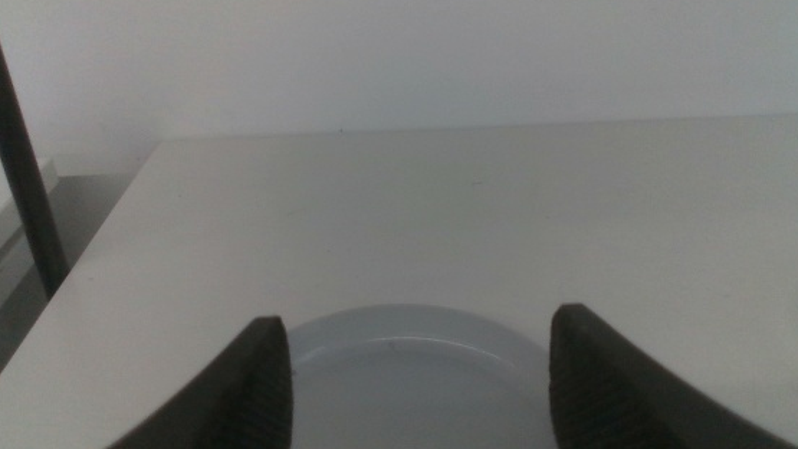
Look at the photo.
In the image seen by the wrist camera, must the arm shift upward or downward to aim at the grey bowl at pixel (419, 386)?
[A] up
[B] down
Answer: B
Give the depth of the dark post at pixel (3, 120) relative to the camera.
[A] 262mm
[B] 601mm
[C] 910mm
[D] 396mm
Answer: D
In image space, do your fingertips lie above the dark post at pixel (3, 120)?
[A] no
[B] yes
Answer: A
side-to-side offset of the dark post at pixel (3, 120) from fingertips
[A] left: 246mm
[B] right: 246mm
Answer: A
